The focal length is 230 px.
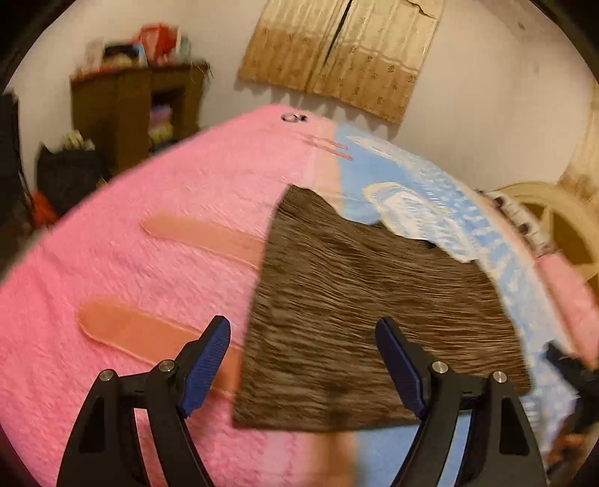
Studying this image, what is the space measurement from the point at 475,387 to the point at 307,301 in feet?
0.475

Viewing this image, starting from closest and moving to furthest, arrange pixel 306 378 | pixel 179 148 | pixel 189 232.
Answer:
pixel 306 378 < pixel 189 232 < pixel 179 148

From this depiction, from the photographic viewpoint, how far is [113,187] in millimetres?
219

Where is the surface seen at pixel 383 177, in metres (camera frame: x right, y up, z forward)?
(0.211, 0.205, 0.533)

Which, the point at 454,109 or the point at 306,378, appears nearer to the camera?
the point at 306,378

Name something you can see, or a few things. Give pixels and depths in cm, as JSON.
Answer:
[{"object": "wooden cabinet", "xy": [127, 112], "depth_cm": 79.6}, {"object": "small brown ribbed garment", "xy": [367, 318], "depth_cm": 19.6}, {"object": "pink towel", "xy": [131, 262], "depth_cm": 16.0}]

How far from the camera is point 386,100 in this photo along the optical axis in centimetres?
145.5

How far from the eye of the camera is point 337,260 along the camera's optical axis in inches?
9.28

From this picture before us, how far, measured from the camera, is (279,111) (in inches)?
32.50

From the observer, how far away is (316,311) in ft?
0.606

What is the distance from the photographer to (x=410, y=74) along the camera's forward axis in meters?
1.249

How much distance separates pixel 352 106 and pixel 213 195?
6.061ft

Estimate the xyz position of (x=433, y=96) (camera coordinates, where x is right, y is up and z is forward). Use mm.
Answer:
(1126, 1373, 1350)

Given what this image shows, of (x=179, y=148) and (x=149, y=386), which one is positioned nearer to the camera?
(x=149, y=386)

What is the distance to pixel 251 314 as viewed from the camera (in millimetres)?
164

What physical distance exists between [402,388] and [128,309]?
0.584 feet

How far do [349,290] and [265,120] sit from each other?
0.662m

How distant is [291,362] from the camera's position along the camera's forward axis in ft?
0.487
